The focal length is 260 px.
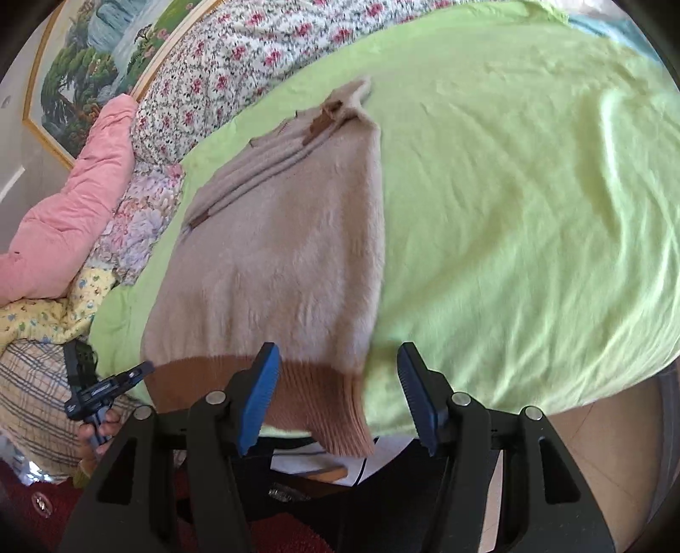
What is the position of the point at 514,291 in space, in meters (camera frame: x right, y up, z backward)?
(0.077, -0.004, -0.095)

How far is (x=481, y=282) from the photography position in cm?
10.3

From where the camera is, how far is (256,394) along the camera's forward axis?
0.276ft

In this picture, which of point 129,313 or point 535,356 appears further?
point 129,313

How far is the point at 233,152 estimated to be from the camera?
2.034ft

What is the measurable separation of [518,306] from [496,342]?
0.018m

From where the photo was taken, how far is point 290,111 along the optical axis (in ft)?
1.711

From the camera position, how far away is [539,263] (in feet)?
0.297

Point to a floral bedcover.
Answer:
(238, 55)

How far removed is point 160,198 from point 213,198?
48.6 cm

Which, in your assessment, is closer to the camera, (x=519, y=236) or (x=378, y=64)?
(x=519, y=236)

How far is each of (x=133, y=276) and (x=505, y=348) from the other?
35.49 inches

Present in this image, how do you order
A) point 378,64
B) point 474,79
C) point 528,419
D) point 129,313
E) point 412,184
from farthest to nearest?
point 129,313 > point 378,64 > point 474,79 > point 412,184 > point 528,419

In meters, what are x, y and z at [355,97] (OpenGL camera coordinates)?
(0.024, 0.255, -0.295)

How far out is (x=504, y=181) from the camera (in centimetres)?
11.6

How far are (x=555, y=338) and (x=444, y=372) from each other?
0.054 metres

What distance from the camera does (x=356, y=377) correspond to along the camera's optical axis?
11.8 cm

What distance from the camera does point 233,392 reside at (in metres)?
0.081
